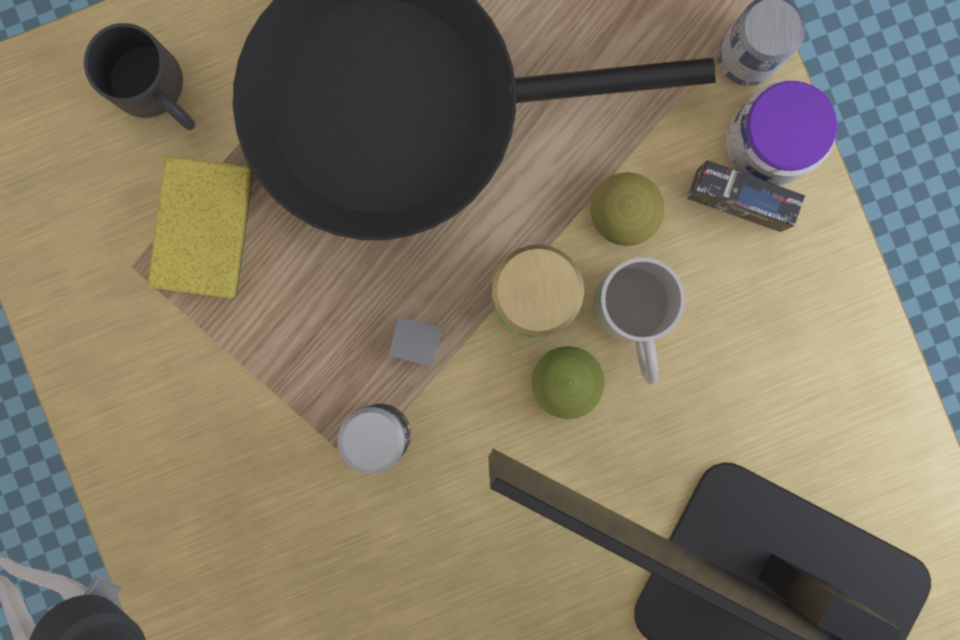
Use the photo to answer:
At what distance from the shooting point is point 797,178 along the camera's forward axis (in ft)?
4.943

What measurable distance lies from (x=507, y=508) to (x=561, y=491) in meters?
0.245

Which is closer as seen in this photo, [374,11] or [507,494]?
[507,494]

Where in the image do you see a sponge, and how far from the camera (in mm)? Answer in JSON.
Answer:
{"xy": [200, 227], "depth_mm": 1502}

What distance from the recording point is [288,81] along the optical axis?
1.526m

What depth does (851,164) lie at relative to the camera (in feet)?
7.336

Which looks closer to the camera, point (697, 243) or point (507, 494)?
point (507, 494)

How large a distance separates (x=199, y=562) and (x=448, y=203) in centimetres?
37.8

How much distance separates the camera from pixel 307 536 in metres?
1.524

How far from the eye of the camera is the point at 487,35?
1496 mm

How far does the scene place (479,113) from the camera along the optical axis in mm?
1525

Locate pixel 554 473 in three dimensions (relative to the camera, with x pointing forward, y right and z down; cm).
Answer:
(152.5, 6.4, 13.3)

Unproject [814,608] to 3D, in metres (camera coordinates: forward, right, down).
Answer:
(1.275, 0.242, 0.209)

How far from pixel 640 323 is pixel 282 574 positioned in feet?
1.241

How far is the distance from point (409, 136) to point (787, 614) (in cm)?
54.8

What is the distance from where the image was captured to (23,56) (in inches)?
60.39

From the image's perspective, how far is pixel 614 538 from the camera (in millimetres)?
1055
